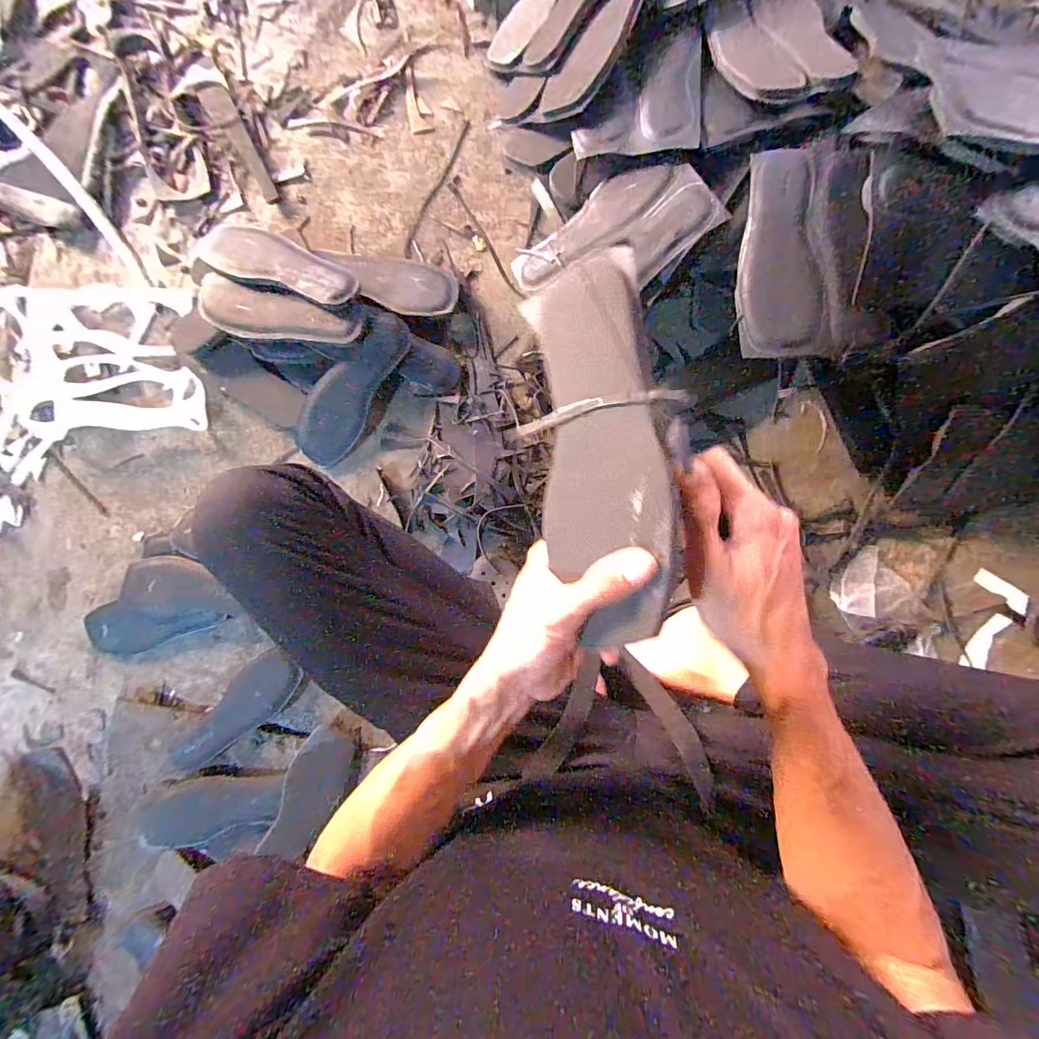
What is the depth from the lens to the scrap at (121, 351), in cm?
70.4
